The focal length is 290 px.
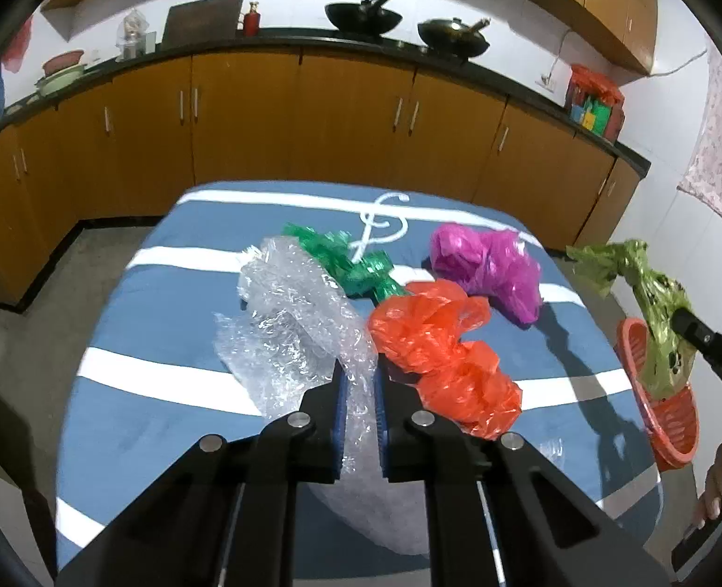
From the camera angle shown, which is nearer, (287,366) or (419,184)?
(287,366)

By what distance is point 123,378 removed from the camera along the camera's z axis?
149 mm

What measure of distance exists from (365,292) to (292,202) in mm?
184

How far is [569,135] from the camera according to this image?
2.890 feet

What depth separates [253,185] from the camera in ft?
1.223

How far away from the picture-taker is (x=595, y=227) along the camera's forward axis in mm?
1247

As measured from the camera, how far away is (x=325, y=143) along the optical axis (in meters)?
0.904

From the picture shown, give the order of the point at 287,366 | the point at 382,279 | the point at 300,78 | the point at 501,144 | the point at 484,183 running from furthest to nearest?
the point at 484,183
the point at 501,144
the point at 300,78
the point at 382,279
the point at 287,366

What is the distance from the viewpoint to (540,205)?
3.780 ft

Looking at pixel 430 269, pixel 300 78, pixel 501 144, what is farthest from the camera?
pixel 501 144

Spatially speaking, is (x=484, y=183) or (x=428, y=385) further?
(x=484, y=183)

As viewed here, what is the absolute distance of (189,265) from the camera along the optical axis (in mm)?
241

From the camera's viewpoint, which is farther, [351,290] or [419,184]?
[419,184]

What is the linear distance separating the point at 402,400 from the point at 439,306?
0.099 metres

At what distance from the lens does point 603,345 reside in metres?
0.253

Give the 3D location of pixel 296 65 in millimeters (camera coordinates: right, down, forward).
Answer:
(-207, -724, 689)

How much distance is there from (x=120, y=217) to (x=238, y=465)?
1.509 metres

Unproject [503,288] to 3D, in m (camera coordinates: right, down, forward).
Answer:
(0.137, -0.004, 0.253)

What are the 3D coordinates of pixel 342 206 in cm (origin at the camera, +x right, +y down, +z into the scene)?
(-2.4, -11.4, 36.4)

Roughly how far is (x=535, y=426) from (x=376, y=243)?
24.1cm

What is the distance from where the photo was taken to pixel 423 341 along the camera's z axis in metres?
0.172

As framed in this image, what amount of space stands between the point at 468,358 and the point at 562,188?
140.0cm
